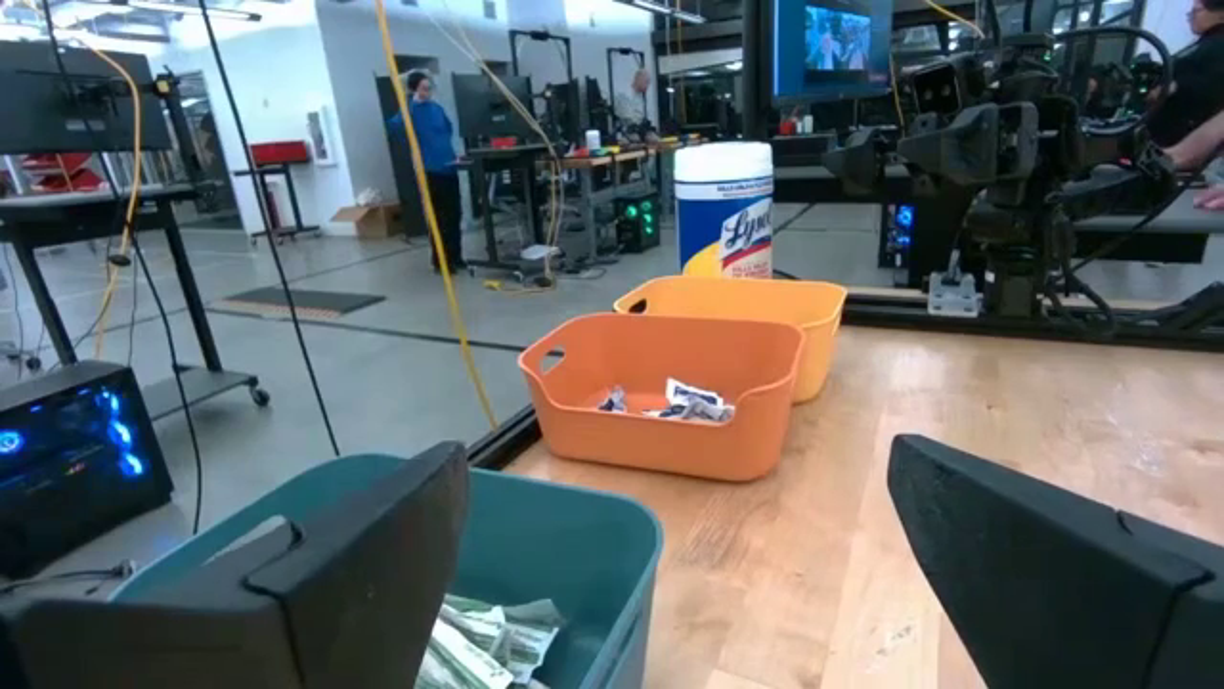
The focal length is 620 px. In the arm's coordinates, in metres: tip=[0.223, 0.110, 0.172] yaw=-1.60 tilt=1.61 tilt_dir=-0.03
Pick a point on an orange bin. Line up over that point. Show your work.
Orange bin: pixel (733, 356)
Going straight down, the gripper lands: below the picture
Error right in the picture ≈ 0.078 m
Error up in the picture ≈ 0.412 m
Picture right, in the arm's axes = (cos(yaw), sin(yaw)) = (cos(-1.60), sin(-1.60)) = (-0.029, -1.000)
Picture up, in the arm's axes = (-sin(yaw), cos(yaw)) = (1.000, -0.029)
Move = error right · picture right + error up · picture up = 0.078 · (-0.029, -1.000) + 0.412 · (1.000, -0.029) = (0.410, -0.090) m
Goal = tip + move = (0.223, 0.110) + (0.410, -0.090) = (0.633, 0.020) m
Distance to move = √(0.410² + (-0.090)²) = 0.420 m
Lined up already (within 0.02 m)? 0.420 ≥ 0.02, so no
